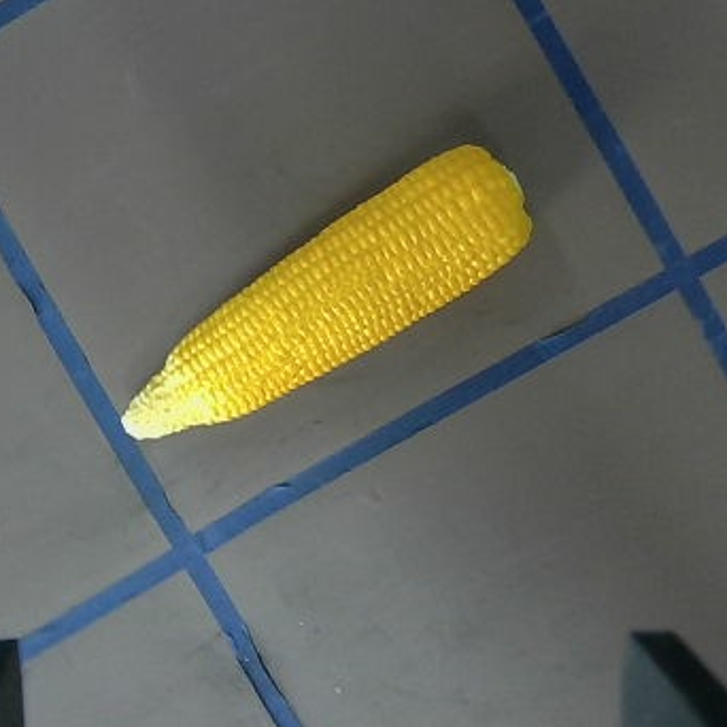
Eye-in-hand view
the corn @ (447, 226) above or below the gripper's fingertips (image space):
above
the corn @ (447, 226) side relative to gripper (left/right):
right
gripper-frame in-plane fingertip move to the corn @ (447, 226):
2.6 inches right, 2.5 inches up
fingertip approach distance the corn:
8.4 inches
